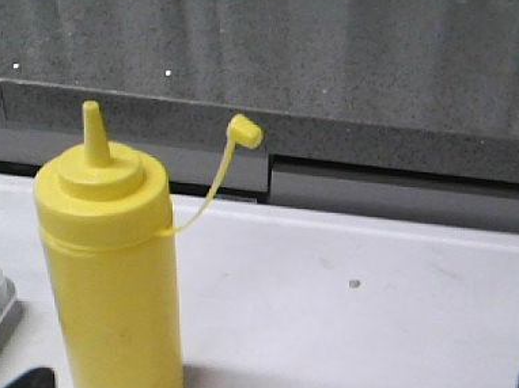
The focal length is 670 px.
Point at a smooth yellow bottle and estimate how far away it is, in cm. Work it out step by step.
Pixel: (105, 208)
Edge pixels: (50, 279), (174, 260)
Apparent span = √((174 − 50)² + (279 − 260)²) = 125 px
Real span ≈ 5.8 cm
Depth = focal length × real span / apparent span = 670 × 5.8 / 125 = 31.1 cm
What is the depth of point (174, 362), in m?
0.38
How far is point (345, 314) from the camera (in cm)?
48.6
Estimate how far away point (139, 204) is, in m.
0.30
